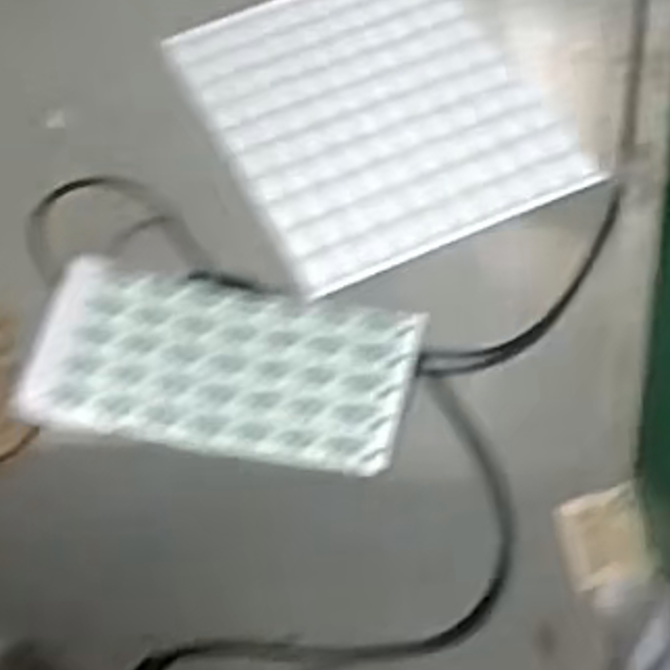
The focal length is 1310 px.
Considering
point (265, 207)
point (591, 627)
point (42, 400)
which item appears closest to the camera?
point (591, 627)

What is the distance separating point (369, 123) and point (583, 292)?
8.26 inches

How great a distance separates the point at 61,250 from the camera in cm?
81.9

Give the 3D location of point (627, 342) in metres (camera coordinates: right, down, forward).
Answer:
(0.164, 0.004, 0.726)

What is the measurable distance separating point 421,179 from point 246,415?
21.1cm

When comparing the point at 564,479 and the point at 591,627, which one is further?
the point at 564,479

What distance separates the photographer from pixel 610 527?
640 millimetres

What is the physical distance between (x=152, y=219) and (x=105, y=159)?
0.456 feet

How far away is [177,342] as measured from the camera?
0.787 metres

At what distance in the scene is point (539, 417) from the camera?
0.718 metres

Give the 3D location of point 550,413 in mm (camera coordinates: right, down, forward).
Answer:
(119, 43, 718)

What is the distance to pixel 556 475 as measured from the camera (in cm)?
68.9

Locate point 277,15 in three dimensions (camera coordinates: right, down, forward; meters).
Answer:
(-0.041, -0.234, 0.977)

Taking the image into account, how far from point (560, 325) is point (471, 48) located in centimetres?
26.3

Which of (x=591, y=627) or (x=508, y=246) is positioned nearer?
(x=591, y=627)

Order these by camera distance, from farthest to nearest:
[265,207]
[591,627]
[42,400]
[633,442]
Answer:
[265,207]
[42,400]
[633,442]
[591,627]

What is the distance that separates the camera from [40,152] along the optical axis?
988 mm

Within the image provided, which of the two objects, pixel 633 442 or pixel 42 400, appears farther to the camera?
pixel 42 400

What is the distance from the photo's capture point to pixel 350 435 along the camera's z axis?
738 mm

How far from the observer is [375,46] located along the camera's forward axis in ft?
3.126

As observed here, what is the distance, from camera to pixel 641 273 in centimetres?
76.1

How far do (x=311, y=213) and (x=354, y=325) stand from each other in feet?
0.348

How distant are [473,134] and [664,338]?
200mm
